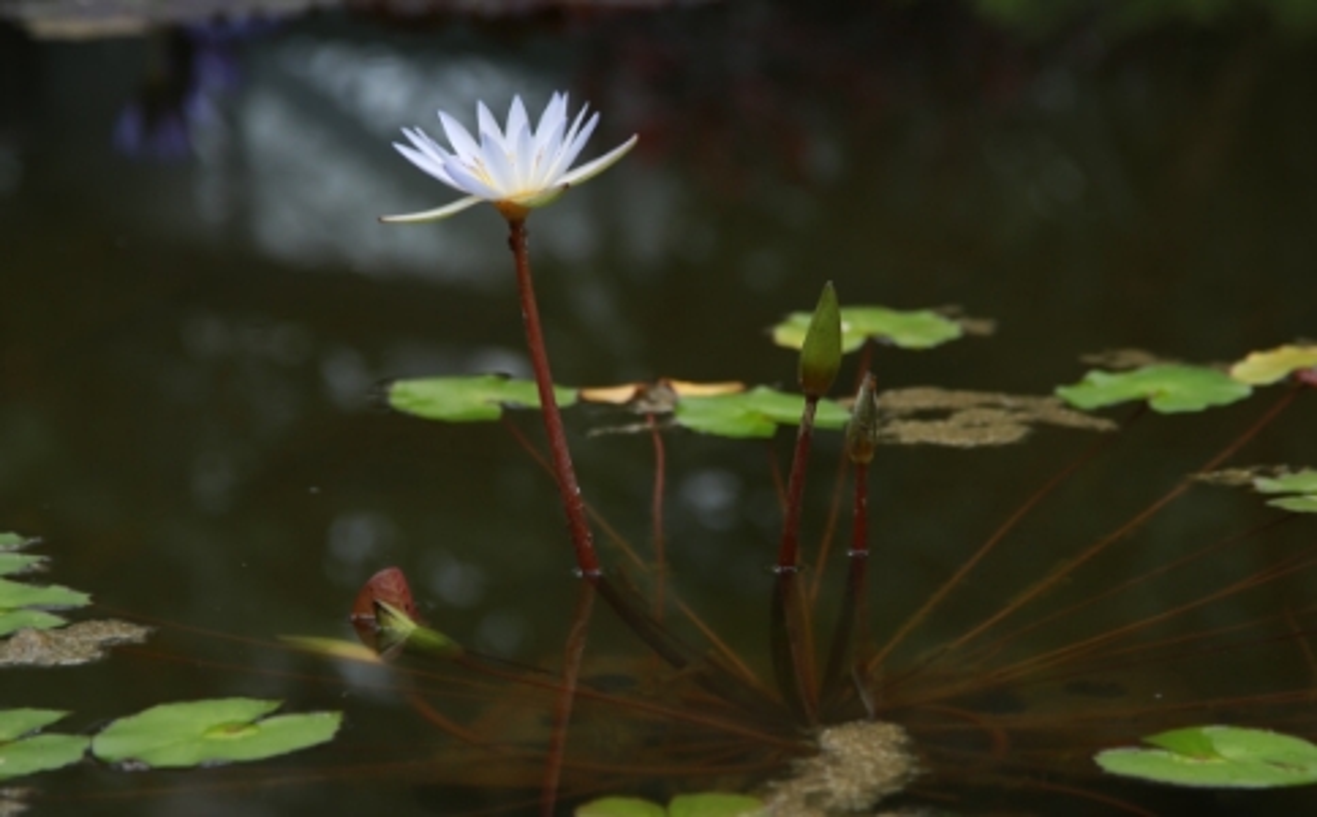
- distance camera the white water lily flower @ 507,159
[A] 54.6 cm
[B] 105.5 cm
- B
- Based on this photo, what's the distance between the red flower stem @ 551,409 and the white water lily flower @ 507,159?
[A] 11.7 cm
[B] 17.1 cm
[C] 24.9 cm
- A
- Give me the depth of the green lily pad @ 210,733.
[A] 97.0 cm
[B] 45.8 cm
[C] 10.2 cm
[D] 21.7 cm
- A
